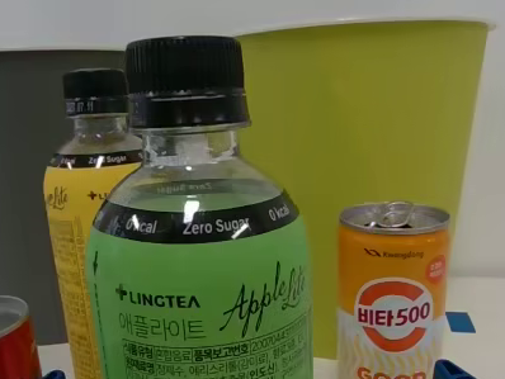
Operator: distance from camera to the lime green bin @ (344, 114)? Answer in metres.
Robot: 0.300 meters
